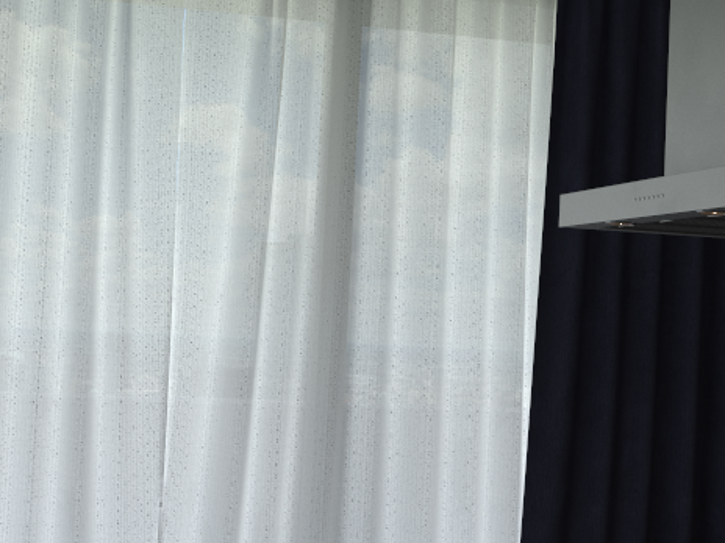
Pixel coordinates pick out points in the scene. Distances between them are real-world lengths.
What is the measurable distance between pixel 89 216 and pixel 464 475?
1.16 m

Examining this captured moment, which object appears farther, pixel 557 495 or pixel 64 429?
pixel 557 495

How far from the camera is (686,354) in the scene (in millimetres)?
3640

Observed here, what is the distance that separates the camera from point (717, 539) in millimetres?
3661

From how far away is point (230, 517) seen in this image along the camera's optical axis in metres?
3.35

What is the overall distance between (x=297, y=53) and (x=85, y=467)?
1.15 metres

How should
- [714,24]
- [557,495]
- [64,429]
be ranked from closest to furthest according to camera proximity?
[714,24], [64,429], [557,495]

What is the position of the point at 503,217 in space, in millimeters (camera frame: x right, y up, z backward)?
(369, 142, -3609)

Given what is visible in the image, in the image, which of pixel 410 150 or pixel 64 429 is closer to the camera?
pixel 64 429

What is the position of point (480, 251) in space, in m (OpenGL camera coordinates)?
(0.30, 0.05, -3.57)

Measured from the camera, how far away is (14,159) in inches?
131

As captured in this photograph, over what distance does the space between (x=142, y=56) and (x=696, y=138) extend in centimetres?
159

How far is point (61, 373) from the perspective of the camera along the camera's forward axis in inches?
131

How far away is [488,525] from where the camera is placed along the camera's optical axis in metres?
3.61

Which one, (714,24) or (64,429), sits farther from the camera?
(64,429)

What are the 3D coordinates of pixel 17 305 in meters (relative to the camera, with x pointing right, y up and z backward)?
(-0.83, -0.08, -3.33)

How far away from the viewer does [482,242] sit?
3.57 m

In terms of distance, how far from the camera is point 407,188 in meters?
3.58

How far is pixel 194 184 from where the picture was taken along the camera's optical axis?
11.1ft

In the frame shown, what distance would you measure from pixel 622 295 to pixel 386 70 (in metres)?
0.85

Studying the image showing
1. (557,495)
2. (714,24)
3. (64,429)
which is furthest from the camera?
(557,495)

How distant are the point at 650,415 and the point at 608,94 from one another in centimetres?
85

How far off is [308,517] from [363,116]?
1017 millimetres
